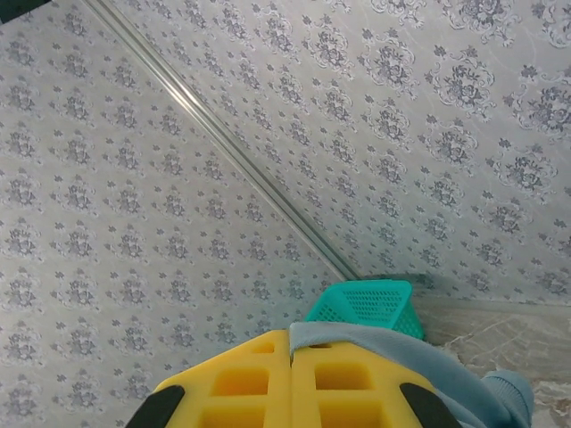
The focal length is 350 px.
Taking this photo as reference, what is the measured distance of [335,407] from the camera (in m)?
0.06

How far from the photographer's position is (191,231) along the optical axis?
721 mm

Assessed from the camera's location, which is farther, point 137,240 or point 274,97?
point 137,240

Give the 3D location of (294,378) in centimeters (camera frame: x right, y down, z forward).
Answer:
(0.2, 3.1, 6.6)

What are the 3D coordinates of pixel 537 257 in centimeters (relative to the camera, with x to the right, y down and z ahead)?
(34.8, 5.9, 47.8)

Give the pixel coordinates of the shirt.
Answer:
[446,366]

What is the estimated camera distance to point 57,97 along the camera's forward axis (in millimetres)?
649

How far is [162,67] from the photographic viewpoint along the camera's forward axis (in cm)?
72.7

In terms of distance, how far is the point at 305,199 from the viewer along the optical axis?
0.77 m

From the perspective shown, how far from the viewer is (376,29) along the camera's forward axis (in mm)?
395

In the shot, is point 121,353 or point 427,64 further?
point 121,353

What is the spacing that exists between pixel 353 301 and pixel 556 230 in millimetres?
427

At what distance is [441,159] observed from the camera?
0.47 meters

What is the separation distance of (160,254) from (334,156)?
0.39 metres

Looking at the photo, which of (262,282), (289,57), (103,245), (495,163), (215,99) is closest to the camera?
(495,163)

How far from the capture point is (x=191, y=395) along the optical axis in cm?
6.2

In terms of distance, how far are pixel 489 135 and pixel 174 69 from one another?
0.61 m

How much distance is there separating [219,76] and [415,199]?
41.3 centimetres
